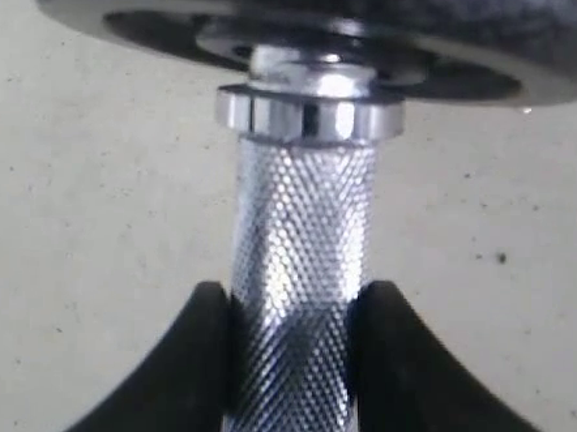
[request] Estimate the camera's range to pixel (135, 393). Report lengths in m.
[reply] 0.082 m
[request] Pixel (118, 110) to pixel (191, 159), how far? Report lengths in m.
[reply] 0.033 m
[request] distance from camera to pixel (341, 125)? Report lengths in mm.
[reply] 90 mm
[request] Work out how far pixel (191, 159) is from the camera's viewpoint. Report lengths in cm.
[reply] 18.9 cm
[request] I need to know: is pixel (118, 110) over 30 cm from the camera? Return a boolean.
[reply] false
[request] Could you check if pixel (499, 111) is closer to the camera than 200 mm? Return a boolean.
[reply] true
